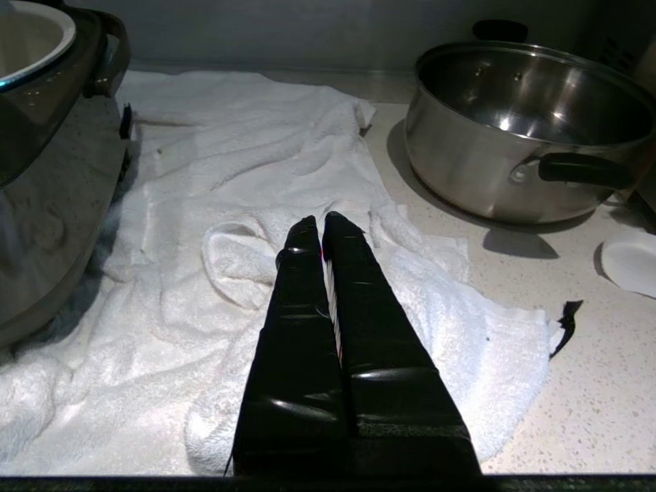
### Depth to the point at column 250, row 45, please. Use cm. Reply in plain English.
Depth: 63.4 centimetres.

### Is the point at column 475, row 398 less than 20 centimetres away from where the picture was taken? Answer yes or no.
No.

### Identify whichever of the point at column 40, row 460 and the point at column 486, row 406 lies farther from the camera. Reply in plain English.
That would be the point at column 486, row 406.

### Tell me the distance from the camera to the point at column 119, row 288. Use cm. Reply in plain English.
It's roughly 35.5 centimetres from the lens.

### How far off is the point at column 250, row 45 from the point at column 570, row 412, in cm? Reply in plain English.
~58.8 centimetres

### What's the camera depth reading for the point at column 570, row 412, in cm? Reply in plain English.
Roughly 34.2 centimetres.

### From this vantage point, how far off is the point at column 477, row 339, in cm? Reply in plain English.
The point at column 477, row 339 sits about 35.5 centimetres away.

